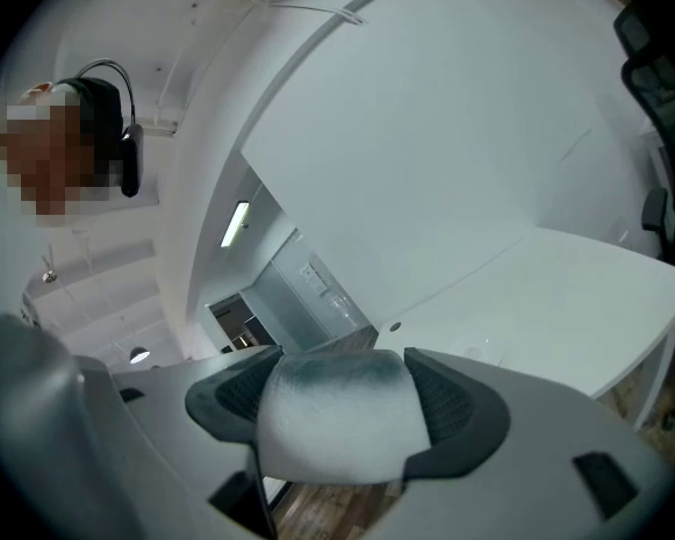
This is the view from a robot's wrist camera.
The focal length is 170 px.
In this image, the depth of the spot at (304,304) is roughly 411.3cm.
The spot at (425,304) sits 70.8cm from the camera.
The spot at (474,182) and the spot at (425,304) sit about 53.6cm from each other.
